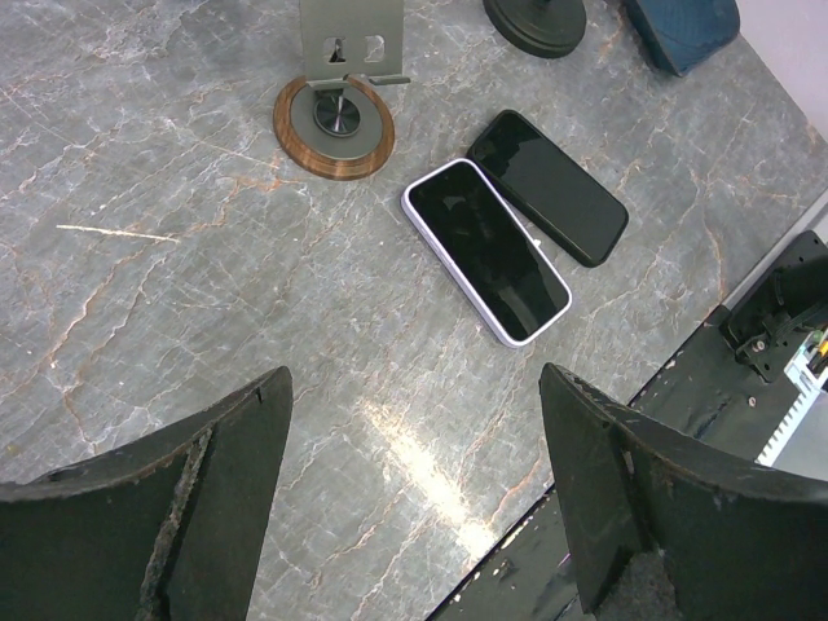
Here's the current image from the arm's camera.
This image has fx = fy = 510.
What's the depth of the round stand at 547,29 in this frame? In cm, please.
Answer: 49 centimeters
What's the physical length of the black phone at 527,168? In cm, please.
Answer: 15 centimeters
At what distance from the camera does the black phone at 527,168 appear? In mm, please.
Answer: 432 millimeters
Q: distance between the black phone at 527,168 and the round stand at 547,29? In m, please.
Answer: 0.16 meters
